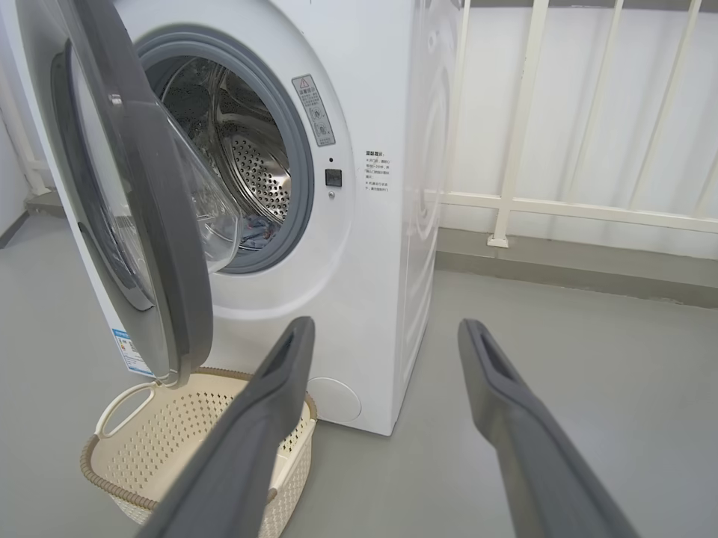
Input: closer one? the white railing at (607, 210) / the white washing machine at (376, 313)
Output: the white washing machine
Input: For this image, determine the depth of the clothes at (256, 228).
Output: 70.0 centimetres
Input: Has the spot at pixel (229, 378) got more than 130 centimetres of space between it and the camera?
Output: no
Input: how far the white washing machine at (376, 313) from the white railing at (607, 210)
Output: 101.9 centimetres
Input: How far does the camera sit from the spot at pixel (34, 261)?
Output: 129.8 centimetres
